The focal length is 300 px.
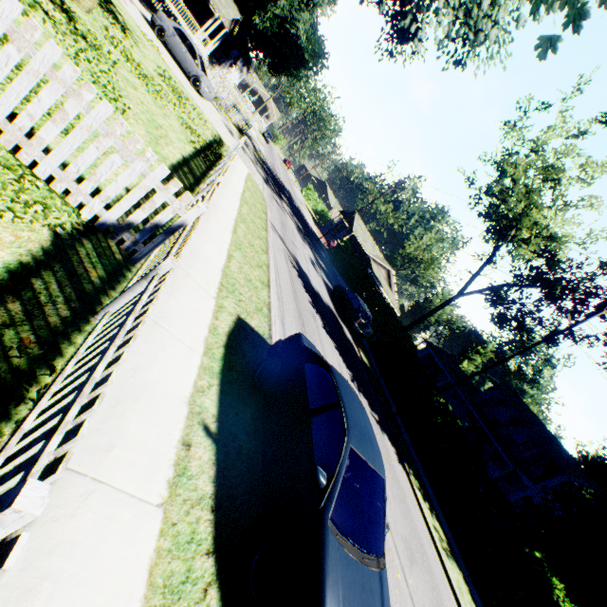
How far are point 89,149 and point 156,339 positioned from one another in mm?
2654

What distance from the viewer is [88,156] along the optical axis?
403 cm

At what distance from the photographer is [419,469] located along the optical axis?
47.0ft

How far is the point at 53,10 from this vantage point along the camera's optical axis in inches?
303

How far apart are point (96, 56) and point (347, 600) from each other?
1291 cm

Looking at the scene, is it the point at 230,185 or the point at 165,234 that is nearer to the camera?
the point at 165,234

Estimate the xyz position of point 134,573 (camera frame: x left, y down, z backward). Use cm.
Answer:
(142, 226, -255)

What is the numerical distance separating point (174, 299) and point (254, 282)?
398 cm

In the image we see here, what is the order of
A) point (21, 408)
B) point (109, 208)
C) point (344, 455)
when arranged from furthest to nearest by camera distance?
1. point (109, 208)
2. point (344, 455)
3. point (21, 408)

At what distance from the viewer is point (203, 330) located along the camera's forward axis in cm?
538

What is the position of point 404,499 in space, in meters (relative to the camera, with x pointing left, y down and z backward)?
(-3.40, 6.60, -10.23)

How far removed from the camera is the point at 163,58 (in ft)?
55.1

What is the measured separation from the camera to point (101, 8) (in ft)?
38.0

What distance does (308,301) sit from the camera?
47.1 ft

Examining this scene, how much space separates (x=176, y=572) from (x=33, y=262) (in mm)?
3563

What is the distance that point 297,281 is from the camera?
14648mm

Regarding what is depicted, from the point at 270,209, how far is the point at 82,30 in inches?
470

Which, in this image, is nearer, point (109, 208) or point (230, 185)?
point (109, 208)

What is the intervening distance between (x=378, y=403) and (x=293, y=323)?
7579 mm

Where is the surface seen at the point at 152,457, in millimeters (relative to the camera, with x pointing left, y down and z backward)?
(1619, 1649, -3248)

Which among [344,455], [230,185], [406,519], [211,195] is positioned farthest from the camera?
[230,185]

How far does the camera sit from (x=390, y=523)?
8047 millimetres

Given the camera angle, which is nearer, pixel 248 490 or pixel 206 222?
pixel 248 490
